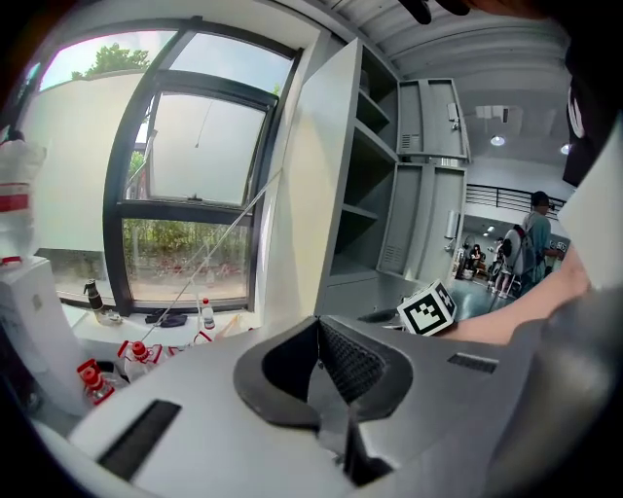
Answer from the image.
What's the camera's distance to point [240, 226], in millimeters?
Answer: About 895 mm.
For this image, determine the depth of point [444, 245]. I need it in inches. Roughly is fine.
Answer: Its depth is about 16 in.
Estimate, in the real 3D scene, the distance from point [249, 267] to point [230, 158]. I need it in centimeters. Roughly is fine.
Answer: ~81 cm
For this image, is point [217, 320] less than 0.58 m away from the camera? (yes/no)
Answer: no
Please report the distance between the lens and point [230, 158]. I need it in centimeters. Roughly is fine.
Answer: Maybe 88 cm.
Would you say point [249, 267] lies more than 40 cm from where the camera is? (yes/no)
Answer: yes
